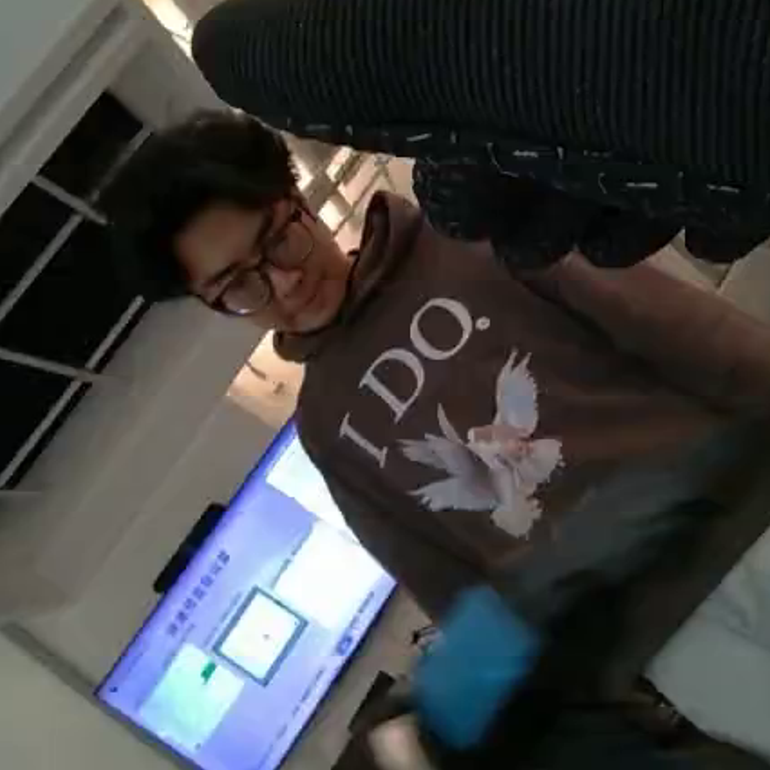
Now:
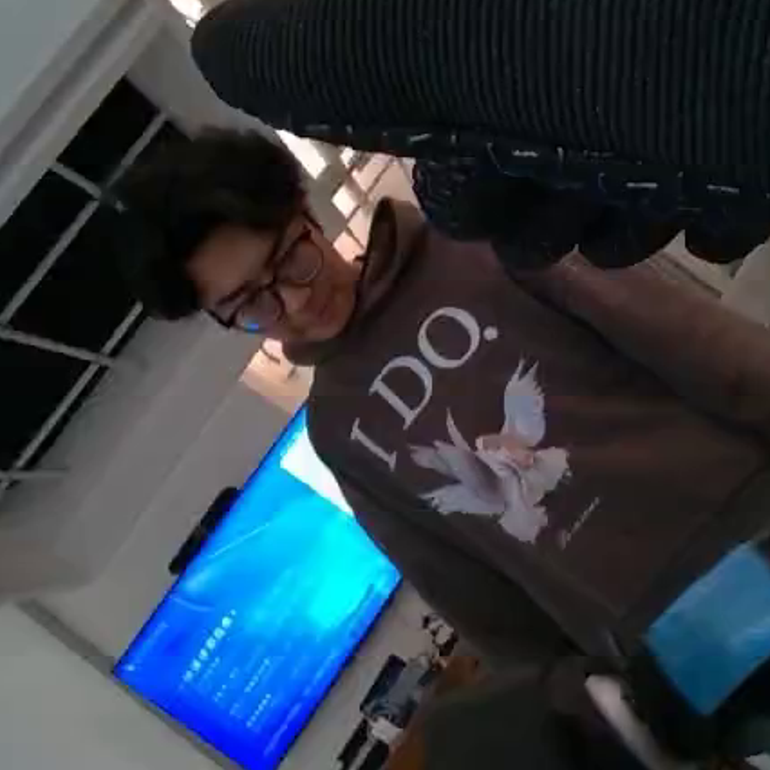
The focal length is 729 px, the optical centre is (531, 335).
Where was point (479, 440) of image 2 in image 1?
[471, 432]
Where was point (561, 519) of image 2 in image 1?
[554, 511]
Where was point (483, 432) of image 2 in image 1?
[475, 424]
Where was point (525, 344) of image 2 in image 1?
[517, 334]
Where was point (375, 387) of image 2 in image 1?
[365, 381]
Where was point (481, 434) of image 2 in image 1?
[473, 426]
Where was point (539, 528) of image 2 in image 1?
[532, 522]
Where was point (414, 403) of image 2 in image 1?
[405, 396]
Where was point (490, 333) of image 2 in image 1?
[483, 323]
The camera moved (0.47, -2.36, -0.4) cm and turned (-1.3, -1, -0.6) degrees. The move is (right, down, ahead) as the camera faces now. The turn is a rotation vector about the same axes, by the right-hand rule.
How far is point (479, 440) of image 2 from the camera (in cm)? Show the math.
In image 1: (471, 432)
Lens distortion: small
Corrected for the turn = (471, 432) rotated by (1.3, 1, 0.6) degrees = (483, 415)
Shift in y = 415 − 440 = -25 px
Pixels from centre = 415 − 335 = 80 px
Depth = (focal length × move down − pixels from centre × move ahead) / shift = (729 × (-2.36) − 80 × (-0.4)) / (-25) = (-1720.44 − (-32)) / (-25) = -1688.44 / (-25) = 67.5 cm
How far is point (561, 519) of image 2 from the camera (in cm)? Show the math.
In image 1: (554, 511)
Lens distortion: small
Corrected for the turn = (554, 511) rotated by (1.3, 1, 0.6) degrees = (565, 494)
Shift in y = 494 − 519 = -25 px
Pixels from centre = 494 − 335 = 159 px
Depth = (focal length × move down − pixels from centre × move ahead) / shift = (729 × (-2.36) − 159 × (-0.4)) / (-25) = (-1720.44 − (-63.6)) / (-25) = -1656.84 / (-25) = 66.3 cm
